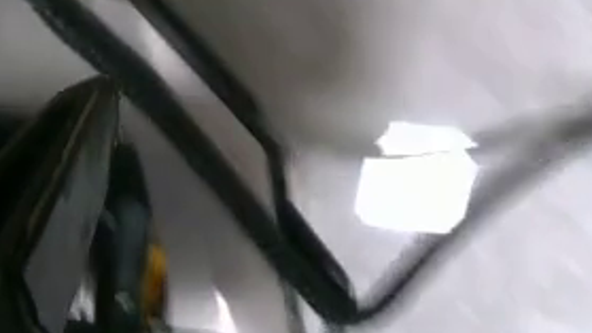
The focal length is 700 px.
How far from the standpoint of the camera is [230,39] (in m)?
0.711

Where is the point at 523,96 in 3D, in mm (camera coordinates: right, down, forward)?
(243, -75, 728)

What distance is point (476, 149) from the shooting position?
0.752 meters

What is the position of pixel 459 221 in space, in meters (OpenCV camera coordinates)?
(0.186, 0.062, 0.785)

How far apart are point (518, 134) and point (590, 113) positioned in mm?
80

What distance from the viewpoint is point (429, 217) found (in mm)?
784

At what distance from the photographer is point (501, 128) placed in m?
0.742

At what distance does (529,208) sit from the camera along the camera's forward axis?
2.529 ft

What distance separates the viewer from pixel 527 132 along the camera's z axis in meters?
0.743

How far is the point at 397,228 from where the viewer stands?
0.791 meters

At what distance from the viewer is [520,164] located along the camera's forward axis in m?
0.755

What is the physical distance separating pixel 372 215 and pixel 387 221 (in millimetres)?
19

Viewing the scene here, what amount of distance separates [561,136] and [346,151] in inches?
9.22

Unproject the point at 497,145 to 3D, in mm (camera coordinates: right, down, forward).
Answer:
(221, -24, 749)

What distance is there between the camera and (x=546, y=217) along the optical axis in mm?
773
